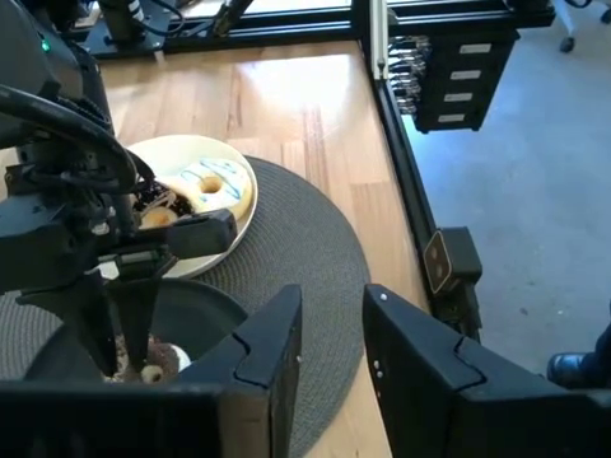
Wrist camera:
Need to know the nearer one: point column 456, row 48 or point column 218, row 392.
point column 218, row 392
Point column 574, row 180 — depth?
approximately 158.6 cm
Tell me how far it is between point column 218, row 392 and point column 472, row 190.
approximately 166.1 cm
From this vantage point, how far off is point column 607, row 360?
approximately 86.8 cm
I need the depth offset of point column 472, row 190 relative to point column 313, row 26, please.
approximately 91.5 cm
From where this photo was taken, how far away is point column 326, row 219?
approximately 42.5 cm
